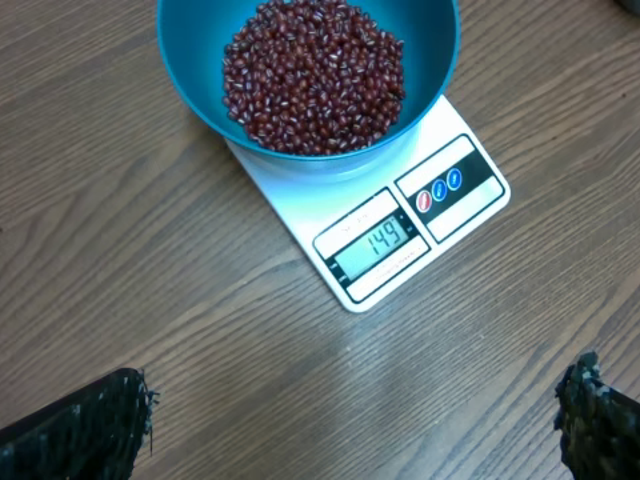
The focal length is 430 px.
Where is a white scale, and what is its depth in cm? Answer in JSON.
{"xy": [376, 214], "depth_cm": 30.5}
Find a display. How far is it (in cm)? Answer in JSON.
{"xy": [379, 242], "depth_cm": 30.5}
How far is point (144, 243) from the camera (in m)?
0.309
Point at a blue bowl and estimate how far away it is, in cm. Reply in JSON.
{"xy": [199, 24], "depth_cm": 26.2}
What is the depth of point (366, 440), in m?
0.297
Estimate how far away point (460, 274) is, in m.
0.323
